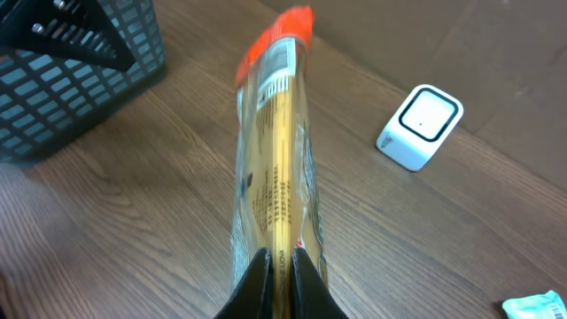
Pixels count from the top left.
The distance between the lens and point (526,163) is 51.7 centimetres.
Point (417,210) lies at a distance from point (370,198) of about 7.8 centimetres.
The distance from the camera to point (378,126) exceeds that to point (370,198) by 7.4 centimetres.
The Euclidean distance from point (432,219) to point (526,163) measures 22.4 centimetres.
